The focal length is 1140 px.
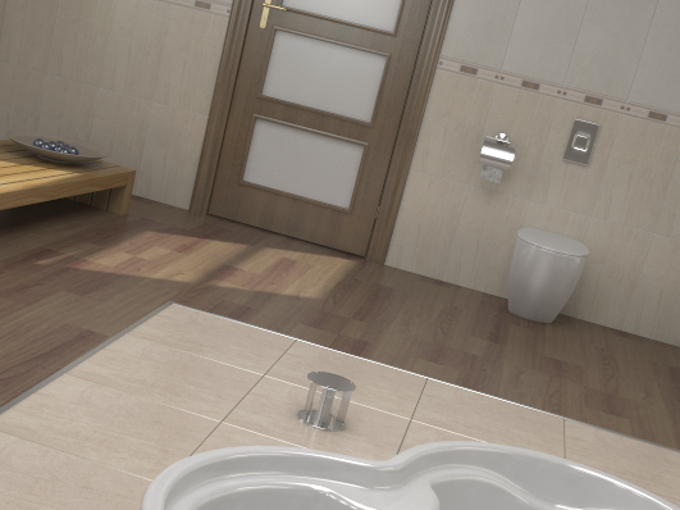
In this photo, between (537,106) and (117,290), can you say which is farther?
(537,106)

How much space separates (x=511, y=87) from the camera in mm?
5571

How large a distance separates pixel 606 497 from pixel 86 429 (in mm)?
1621

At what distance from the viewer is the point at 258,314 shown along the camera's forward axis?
4380 mm

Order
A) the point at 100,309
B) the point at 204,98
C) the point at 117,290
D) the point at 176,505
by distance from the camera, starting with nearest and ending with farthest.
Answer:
the point at 176,505 < the point at 100,309 < the point at 117,290 < the point at 204,98

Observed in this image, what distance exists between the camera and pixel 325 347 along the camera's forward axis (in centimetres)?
417

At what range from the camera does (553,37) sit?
5496 mm

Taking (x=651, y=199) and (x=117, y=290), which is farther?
(x=651, y=199)

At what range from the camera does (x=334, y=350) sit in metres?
4.16

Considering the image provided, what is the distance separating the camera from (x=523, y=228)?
551cm

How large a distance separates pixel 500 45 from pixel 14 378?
322 centimetres

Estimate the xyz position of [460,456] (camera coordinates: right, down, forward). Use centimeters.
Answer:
(37, 62, 347)

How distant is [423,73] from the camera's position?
221 inches

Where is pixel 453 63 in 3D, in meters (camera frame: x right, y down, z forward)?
(0.55, -0.92, 5.60)

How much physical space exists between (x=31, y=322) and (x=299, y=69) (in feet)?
8.34

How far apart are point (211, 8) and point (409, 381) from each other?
2.58 metres

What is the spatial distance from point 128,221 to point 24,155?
570 millimetres

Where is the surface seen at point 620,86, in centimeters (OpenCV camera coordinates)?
(131, -79, 548)

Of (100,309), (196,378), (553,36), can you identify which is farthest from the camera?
(553,36)

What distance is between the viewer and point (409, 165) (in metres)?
5.71

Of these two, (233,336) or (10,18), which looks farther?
(10,18)

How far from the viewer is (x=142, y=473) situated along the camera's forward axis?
276 cm

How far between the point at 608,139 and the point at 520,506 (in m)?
2.51
